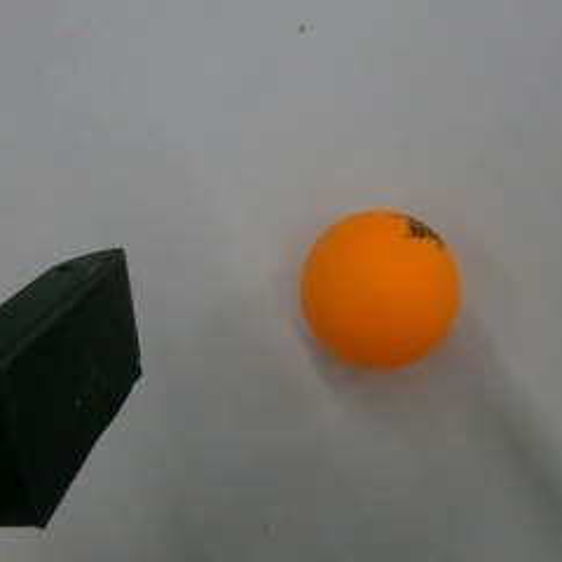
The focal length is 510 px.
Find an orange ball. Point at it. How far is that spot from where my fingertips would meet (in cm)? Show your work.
Where the fingertips would meet: at (364, 310), depth ≈ 11.2 cm
Orange ball: at (378, 275), depth ≈ 11.6 cm
Forward = object depth - fingertip depth = 11.6 - 11.2 = 0.4 cm
Right of the fingertips ≈ 0.3 cm
Down from the fingertips ≈ -0.8 cm
Straight-line distance = √(forward² + right² + down²) = √(0.4² + 0.3² + (-0.8)²) = 0.9 cm
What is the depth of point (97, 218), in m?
0.163
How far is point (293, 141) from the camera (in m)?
0.164
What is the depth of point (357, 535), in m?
0.138
